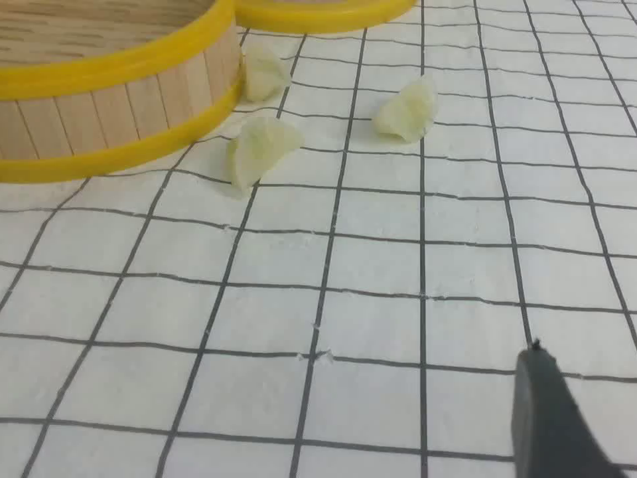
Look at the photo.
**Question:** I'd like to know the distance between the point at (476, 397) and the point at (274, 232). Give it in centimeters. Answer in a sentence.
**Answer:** The point at (476, 397) and the point at (274, 232) sit about 13.6 centimetres from each other.

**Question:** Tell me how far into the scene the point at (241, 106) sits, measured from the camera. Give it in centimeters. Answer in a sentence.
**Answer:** The z-distance from the camera to the point at (241, 106) is 41.7 centimetres.

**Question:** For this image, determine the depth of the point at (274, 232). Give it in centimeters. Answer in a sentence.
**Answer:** From where the picture was taken, the point at (274, 232) is about 32.2 centimetres away.

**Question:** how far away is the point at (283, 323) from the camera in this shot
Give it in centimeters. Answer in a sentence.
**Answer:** The point at (283, 323) sits 27.6 centimetres from the camera.

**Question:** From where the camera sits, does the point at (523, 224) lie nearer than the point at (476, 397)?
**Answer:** no

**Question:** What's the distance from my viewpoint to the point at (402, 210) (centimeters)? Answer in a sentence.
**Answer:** Seen from the camera, the point at (402, 210) lies at a depth of 33.1 centimetres.

